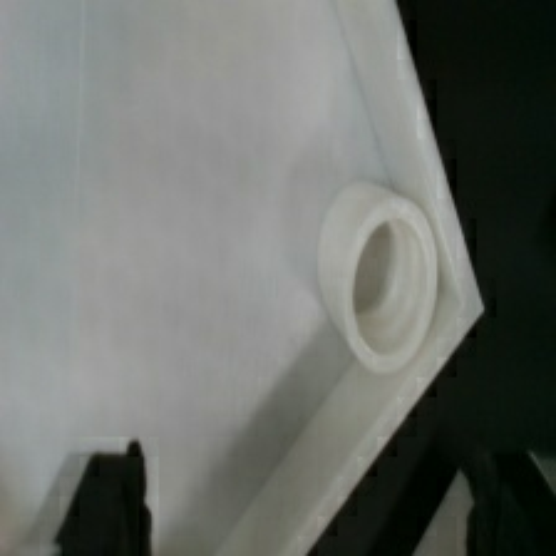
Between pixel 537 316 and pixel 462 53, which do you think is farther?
pixel 537 316

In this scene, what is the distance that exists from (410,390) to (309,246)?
0.045m

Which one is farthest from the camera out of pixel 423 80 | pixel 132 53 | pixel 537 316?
pixel 537 316

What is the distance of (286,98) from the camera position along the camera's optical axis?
0.442 ft

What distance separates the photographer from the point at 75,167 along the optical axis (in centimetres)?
12.2

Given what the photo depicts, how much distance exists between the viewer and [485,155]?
0.159 m

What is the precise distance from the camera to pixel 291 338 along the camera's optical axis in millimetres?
147

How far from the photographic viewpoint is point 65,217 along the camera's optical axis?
123 mm

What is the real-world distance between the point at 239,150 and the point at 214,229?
0.057ft

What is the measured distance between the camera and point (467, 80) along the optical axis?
0.500 feet

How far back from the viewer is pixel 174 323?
0.446 ft

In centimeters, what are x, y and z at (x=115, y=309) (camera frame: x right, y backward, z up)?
(-5.5, -13.0, -0.7)

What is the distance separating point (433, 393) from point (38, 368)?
150mm

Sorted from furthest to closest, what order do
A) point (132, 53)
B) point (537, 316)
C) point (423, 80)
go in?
point (537, 316) → point (423, 80) → point (132, 53)

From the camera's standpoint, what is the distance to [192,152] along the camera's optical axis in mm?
130

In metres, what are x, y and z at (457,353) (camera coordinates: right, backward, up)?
(0.076, -0.169, -0.019)

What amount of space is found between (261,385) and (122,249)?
56 millimetres

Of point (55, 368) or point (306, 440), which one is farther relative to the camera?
point (306, 440)

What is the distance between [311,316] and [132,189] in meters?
0.067

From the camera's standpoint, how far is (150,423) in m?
0.139

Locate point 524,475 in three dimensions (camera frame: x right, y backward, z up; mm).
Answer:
(46, -75, -22)

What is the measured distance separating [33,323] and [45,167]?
0.028m

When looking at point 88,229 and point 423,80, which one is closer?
point 88,229
